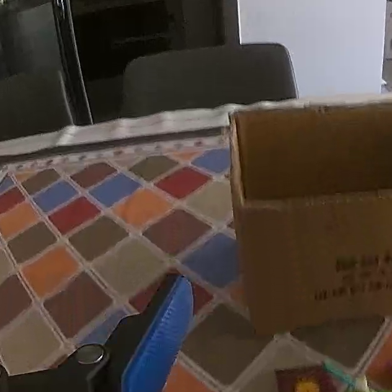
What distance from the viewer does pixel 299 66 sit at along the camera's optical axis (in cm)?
141.7

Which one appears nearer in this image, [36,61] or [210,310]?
[210,310]

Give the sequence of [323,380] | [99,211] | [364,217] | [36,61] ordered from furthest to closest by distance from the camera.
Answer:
[36,61] > [99,211] > [323,380] > [364,217]

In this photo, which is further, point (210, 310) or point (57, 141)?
point (57, 141)

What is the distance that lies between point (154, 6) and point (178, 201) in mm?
3048

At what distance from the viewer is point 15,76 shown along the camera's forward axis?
2.879 ft

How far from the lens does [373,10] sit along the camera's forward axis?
1.25 m

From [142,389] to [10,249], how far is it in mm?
477

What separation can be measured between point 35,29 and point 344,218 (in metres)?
1.72

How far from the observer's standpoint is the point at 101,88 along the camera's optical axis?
3248 mm

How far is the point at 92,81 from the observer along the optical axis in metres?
3.38

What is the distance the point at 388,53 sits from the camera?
312.0 cm

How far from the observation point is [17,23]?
1.50m

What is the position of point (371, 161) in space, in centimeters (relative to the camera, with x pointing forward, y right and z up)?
(36.0, 17.8, 3.5)

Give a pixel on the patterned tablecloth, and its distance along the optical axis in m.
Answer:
[58,243], 0.480 m

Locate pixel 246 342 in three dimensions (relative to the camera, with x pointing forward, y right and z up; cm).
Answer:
(31.8, 3.9, -12.9)

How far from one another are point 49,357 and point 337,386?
26.7 cm

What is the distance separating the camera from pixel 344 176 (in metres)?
0.37
